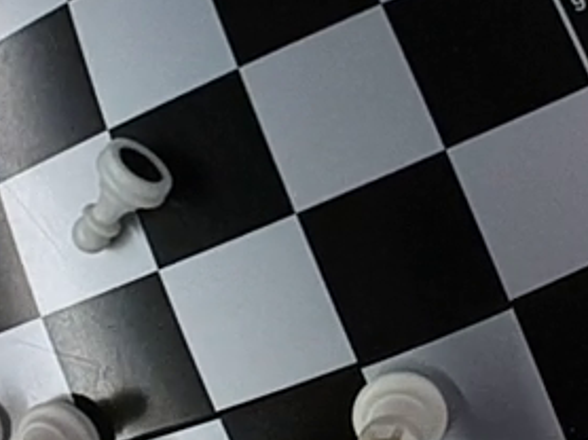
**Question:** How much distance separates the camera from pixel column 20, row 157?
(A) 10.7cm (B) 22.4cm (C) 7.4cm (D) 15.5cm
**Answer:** D

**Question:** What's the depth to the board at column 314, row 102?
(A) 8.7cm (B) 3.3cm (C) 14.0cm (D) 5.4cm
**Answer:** C

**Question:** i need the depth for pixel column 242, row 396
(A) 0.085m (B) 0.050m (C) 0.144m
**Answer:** C

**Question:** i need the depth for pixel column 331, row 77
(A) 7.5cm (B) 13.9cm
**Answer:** B

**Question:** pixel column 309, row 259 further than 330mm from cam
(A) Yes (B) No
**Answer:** B

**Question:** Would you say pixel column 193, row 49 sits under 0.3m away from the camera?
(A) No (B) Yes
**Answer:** B

